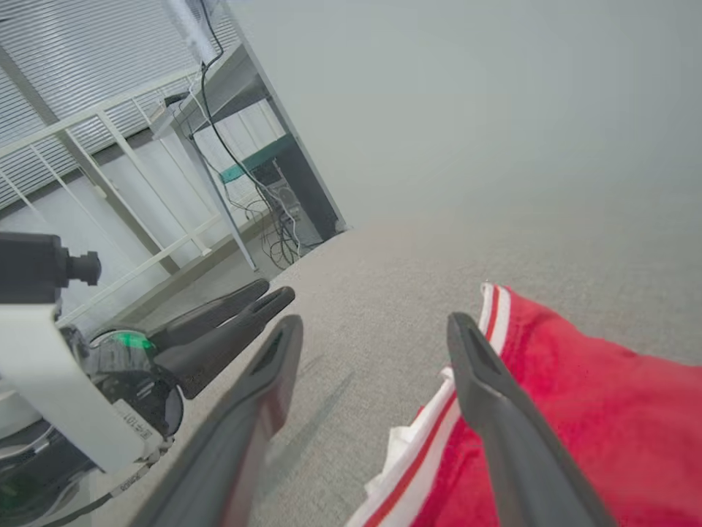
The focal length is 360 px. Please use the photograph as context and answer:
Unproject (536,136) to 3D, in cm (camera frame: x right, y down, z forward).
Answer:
(29.6, -20.3, 57.1)

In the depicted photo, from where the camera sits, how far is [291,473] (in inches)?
8.92

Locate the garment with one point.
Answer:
[634,432]

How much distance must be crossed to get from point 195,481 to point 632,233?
319mm

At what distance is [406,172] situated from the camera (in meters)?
0.80

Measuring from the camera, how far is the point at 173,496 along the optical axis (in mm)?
54

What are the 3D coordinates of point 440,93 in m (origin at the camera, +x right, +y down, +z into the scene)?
(0.158, -0.299, 0.646)

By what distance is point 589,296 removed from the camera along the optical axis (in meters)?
0.22

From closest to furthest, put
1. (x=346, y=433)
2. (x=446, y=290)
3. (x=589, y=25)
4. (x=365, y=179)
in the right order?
(x=346, y=433) → (x=446, y=290) → (x=589, y=25) → (x=365, y=179)

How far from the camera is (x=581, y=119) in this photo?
20.28 inches

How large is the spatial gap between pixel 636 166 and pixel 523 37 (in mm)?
244

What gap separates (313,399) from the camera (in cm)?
28.5

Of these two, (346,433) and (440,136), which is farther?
(440,136)

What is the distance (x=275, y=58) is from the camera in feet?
2.85

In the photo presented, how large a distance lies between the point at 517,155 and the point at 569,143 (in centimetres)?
8.4

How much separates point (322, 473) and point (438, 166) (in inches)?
25.22

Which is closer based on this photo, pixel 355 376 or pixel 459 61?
pixel 355 376

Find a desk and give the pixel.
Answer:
(244,86)

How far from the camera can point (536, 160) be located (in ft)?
1.93
